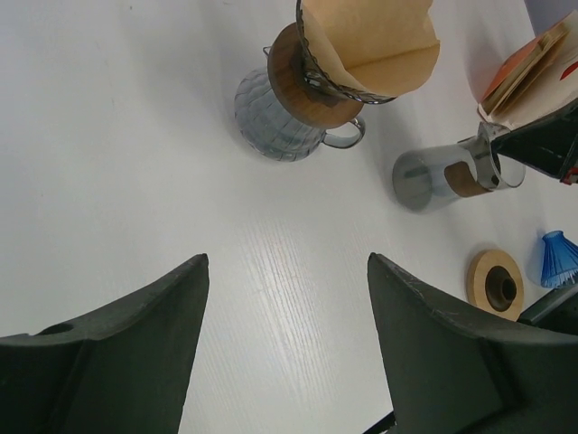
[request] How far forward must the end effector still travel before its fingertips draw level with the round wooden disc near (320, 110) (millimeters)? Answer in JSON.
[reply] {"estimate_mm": 193}
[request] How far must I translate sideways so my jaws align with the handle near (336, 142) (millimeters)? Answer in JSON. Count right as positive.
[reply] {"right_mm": 55}
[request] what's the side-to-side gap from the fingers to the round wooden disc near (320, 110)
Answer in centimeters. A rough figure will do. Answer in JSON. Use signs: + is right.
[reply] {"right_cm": 3}
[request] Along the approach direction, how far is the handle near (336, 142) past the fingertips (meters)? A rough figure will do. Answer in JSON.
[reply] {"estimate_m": 0.25}
